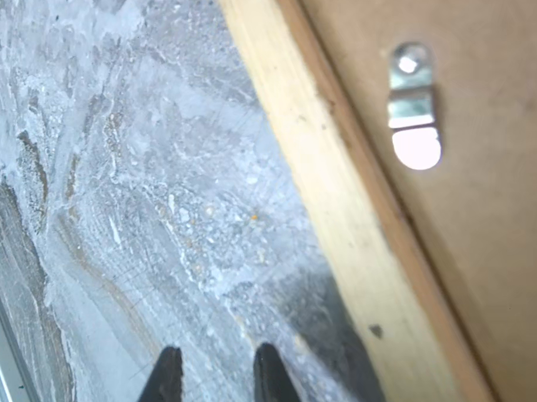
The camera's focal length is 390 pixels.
Along the viewing direction, how far away is the small silver metal clip located at (x=417, y=147)? Reply in plain English.

Somewhere near 7.7 centimeters.

Need to know how long the small silver metal clip located at (x=417, y=147) is before moving on. Reply in plain English.

It's 2.4 centimeters long.

